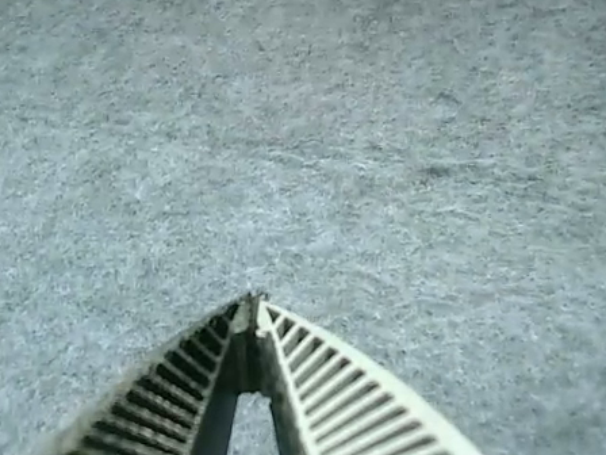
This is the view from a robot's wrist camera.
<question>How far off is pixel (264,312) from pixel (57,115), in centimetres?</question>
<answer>Around 19.0 centimetres</answer>
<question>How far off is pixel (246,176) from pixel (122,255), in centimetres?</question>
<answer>Around 5.5 centimetres</answer>
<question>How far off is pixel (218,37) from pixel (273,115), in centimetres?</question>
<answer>Around 5.8 centimetres</answer>
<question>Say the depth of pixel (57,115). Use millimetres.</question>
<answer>Around 270 millimetres</answer>
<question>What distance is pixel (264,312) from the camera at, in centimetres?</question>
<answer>Around 12.5 centimetres</answer>
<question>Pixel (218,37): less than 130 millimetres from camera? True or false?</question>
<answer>False</answer>
